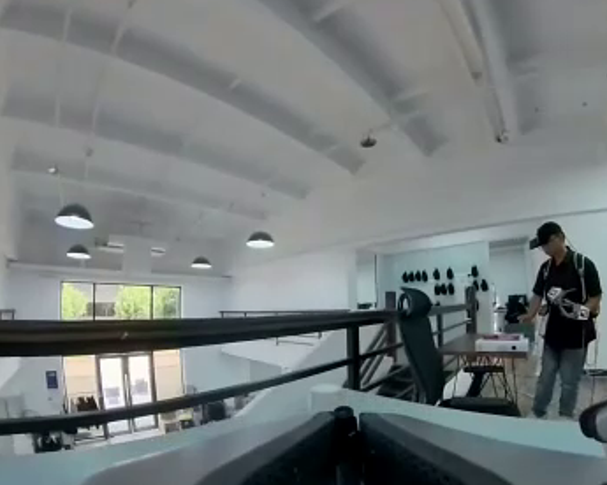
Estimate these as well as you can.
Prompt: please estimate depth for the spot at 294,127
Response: 171.7 in

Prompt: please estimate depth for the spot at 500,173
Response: 140.3 in

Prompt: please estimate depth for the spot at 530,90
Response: 100.6 in

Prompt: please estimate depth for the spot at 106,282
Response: 220.6 in

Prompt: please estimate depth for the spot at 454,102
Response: 127.0 in

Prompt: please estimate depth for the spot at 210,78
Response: 132.9 in

